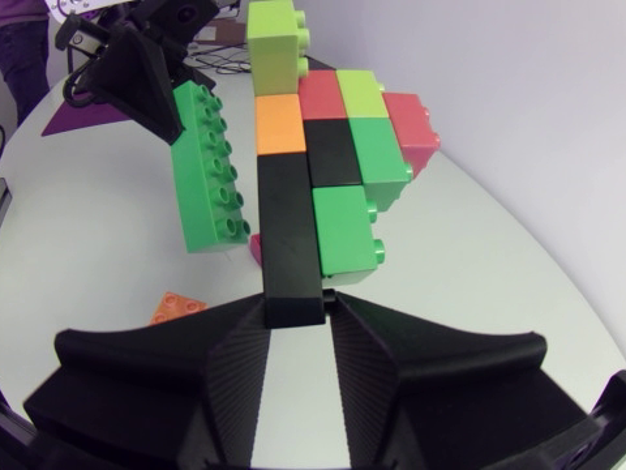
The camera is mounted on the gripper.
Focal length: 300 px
Depth estimate for the black brick at (287, 248), please.
11.5 cm
Which one is less deep in the scene, point (548, 243) or point (174, 17)?
Point (174, 17)
From where this photo was taken, how far away is point (500, 216)?
49.8 cm
From where this photo was taken, how far away is point (424, 93)?
66.7 cm
Given 30 cm, is point (185, 227) nearer the camera than that?
Yes
The black brick at (287, 248) and point (548, 243): distance?
59.6 cm
Please estimate how far point (116, 35) lies from point (174, 17).
6.1 cm
